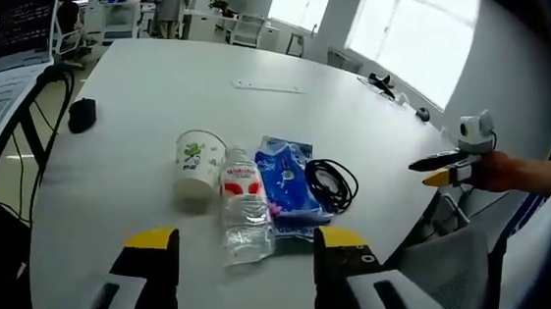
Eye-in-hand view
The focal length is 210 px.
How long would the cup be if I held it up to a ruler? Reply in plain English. I'd guess 9.4 cm.
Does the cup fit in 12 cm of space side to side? yes
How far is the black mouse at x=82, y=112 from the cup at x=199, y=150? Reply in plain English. Close to 26.1 cm.
